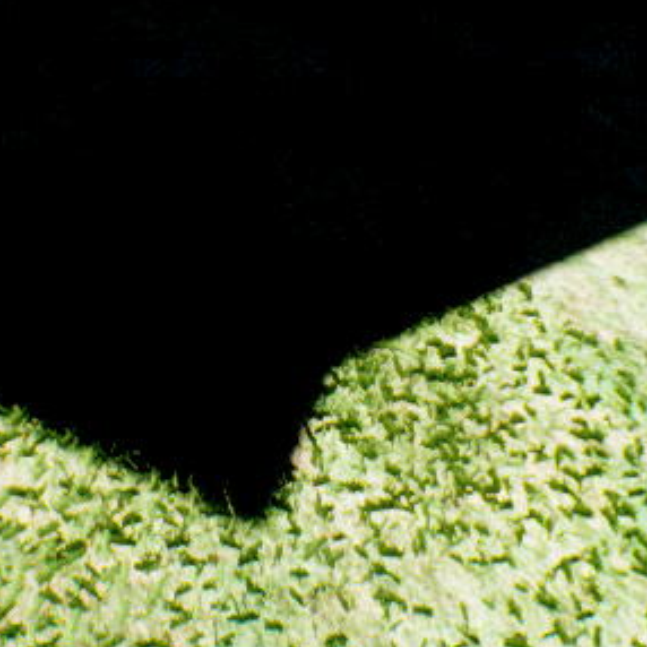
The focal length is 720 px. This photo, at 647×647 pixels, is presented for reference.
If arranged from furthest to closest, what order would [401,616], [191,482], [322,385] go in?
[322,385]
[191,482]
[401,616]

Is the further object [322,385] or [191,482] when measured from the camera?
[322,385]

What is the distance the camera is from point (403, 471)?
3812mm

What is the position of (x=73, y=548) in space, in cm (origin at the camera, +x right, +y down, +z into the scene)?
(-114, 97, 347)

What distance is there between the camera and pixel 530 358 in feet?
13.9

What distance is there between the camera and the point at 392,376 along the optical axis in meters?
4.06

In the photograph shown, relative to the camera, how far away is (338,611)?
11.2 feet

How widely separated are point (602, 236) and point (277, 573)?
9.47ft

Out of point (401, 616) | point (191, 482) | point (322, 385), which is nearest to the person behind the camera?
point (401, 616)

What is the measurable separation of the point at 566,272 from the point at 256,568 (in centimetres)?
251

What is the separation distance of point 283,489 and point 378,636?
2.29 ft

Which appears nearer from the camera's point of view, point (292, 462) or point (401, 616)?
point (401, 616)

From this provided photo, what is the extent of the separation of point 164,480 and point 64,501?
0.47 metres

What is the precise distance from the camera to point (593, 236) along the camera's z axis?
15.7ft

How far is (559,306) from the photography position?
4443 mm

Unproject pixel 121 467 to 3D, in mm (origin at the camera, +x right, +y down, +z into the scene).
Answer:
(-1012, 668, 3717)

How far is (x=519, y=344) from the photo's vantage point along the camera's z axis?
4219 millimetres

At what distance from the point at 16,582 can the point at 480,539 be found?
205cm

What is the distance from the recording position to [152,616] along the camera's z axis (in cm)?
338

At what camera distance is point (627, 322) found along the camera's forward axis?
4.39 m

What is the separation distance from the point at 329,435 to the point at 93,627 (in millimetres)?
1359

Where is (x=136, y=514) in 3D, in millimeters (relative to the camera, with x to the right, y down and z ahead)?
(-885, 846, 3566)
